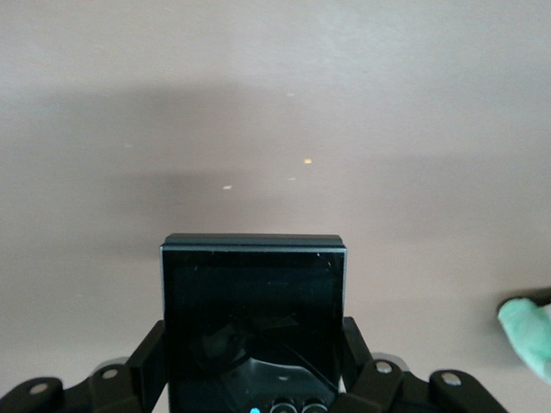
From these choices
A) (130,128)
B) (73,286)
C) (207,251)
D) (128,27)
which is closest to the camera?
(207,251)

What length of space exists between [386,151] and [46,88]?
1.012 ft

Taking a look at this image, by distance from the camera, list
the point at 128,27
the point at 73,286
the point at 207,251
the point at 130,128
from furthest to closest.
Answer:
the point at 73,286, the point at 130,128, the point at 128,27, the point at 207,251

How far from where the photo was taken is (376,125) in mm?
308

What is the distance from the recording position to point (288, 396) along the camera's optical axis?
5.62 inches

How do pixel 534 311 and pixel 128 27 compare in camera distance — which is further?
pixel 534 311

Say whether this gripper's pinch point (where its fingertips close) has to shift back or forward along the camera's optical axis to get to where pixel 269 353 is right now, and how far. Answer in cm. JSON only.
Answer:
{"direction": "back", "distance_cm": 2.2}

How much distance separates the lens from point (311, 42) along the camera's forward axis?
28.0 cm

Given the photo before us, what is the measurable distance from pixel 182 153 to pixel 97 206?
10.2 centimetres

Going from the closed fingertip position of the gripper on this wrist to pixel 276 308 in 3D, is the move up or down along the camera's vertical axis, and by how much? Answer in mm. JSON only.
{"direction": "up", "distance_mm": 18}

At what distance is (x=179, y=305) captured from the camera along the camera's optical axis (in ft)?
0.452

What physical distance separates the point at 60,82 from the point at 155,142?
3.55 inches

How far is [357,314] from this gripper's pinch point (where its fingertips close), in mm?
256

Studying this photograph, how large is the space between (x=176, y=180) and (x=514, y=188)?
341 mm

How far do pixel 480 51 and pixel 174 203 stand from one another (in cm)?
31.2

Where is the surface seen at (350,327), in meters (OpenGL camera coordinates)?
(0.031, -0.050, -0.139)

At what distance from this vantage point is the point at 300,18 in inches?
10.74

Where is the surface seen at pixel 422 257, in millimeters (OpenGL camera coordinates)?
(159, -55, -364)

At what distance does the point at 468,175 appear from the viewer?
0.331 m

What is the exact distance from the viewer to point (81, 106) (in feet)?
0.951

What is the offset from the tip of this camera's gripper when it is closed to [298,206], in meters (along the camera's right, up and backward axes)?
(0.032, 0.061, -0.171)

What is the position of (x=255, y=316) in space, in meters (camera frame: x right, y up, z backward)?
(-0.009, -0.045, -0.139)

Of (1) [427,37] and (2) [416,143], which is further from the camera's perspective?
(2) [416,143]

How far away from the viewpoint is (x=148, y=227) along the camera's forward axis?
0.335 metres

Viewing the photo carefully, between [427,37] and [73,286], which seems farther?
[73,286]

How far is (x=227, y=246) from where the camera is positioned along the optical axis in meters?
0.134

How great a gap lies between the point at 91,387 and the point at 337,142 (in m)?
0.267
